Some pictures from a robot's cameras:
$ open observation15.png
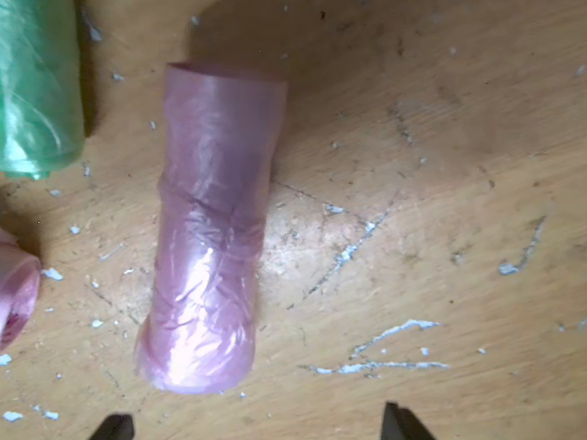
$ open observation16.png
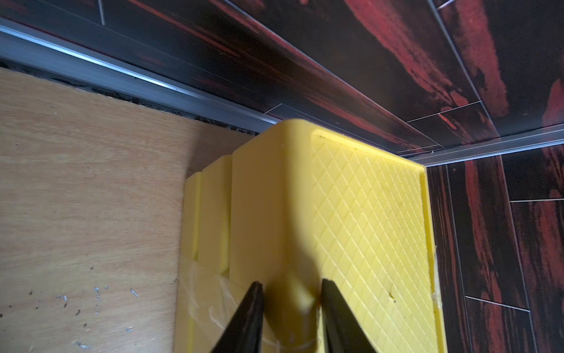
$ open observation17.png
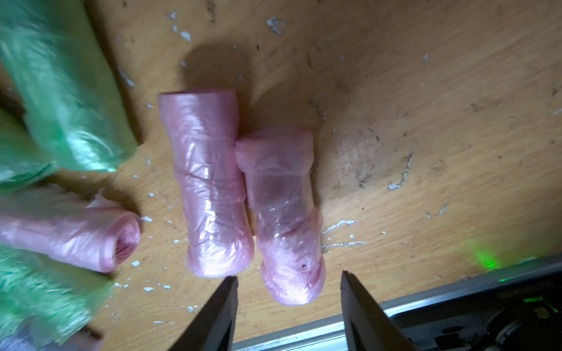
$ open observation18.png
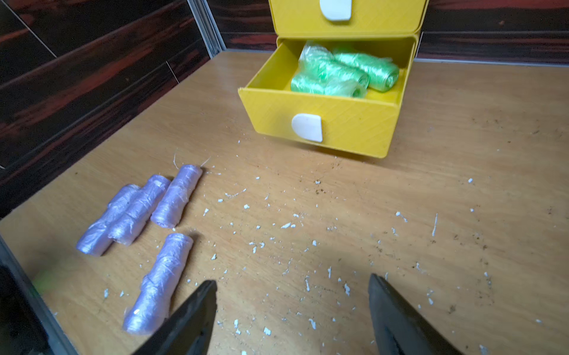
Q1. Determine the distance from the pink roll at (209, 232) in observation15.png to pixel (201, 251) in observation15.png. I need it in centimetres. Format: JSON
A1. {"answer_cm": 0.6}

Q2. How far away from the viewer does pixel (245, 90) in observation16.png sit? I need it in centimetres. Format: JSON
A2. {"answer_cm": 29.4}

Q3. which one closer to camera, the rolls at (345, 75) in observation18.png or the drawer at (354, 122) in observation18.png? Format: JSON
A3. {"answer": "drawer"}

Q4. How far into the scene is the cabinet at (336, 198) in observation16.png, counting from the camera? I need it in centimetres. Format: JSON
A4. {"answer_cm": 11.6}

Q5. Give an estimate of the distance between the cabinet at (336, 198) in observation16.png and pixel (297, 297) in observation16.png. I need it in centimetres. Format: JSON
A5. {"answer_cm": 5.5}

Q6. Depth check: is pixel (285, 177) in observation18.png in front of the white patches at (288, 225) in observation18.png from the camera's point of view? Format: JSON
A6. {"answer": false}

